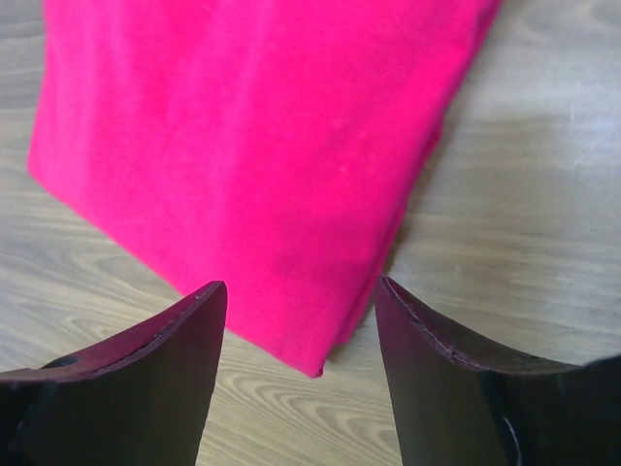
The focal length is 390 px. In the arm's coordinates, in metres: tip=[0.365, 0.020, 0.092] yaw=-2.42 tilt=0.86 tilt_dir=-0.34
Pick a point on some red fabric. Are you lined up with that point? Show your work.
Red fabric: at (246, 141)
Where the gripper would land, going straight down: (348, 261)
Offset right in the picture ≈ -0.053 m
Offset up in the picture ≈ 0.060 m
Picture right, in the arm's axes = (cos(yaw), sin(yaw)) = (cos(-2.42), sin(-2.42)) = (-0.751, -0.661)
Picture up, in the arm's axes = (-sin(yaw), cos(yaw)) = (0.661, -0.751)
Move = offset right * picture right + offset up * picture up = -0.053 * (-0.751, -0.661) + 0.060 * (0.661, -0.751) = (0.079, -0.010) m
Target = tip + move = (0.365, 0.020) + (0.079, -0.010) = (0.444, 0.010) m
Distance to move = sqrt(0.079^2 + (-0.010)^2) = 0.080 m
Lined up (within 0.02 m)? 0.080 >= 0.02, so no
